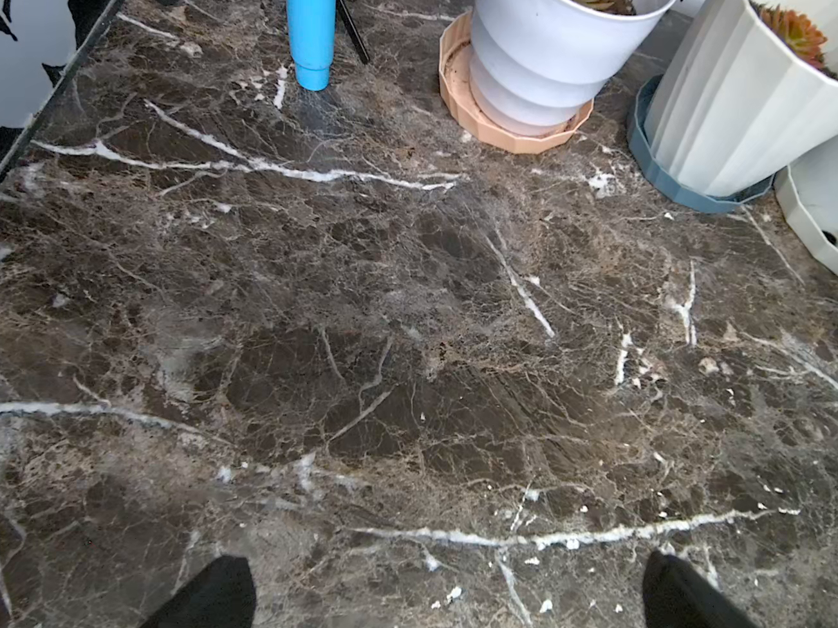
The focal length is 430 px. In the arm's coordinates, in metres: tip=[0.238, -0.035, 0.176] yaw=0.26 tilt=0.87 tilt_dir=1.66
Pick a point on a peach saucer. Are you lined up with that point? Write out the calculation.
Peach saucer: at (506, 140)
Going straight down, the gripper lands at: (389, 539)
Offset right in the picture ~ 0.077 m
Offset up in the picture ~ 0.268 m
Picture right, in the arm's axes = (cos(yaw), sin(yaw)) = (cos(0.26), sin(0.26)) = (0.966, 0.257)
Picture up, in the arm's axes = (-sin(yaw), cos(yaw)) = (-0.257, 0.966)
Move = offset right * picture right + offset up * picture up = 0.077 * (0.966, 0.257) + 0.268 * (-0.257, 0.966) = (0.006, 0.279) m
New position = tip + move = (0.238, -0.035) + (0.006, 0.279) = (0.244, 0.244) m
Distance to move = sqrt(0.006**2 + 0.279**2) = 0.279 m
Lined up (within 0.02 m)? 0.279 >= 0.02, so no
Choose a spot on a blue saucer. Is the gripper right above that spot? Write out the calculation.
Blue saucer: at (681, 192)
Going straight down, the gripper lands at: (389, 539)
Offset right in the picture ~ 0.229 m
Offset up in the picture ~ 0.245 m
Picture right, in the arm's axes = (cos(yaw), sin(yaw)) = (cos(0.26), sin(0.26)) = (0.966, 0.257)
Picture up, in the arm's axes = (-sin(yaw), cos(yaw)) = (-0.257, 0.966)
Move = offset right * picture right + offset up * picture up = 0.229 * (0.966, 0.257) + 0.245 * (-0.257, 0.966) = (0.158, 0.296) m
New position = tip + move = (0.238, -0.035) + (0.158, 0.296) = (0.396, 0.261) m
Distance to move = sqrt(0.158**2 + 0.296**2) = 0.336 m
Lined up (within 0.02 m)? 0.336 >= 0.02, so no
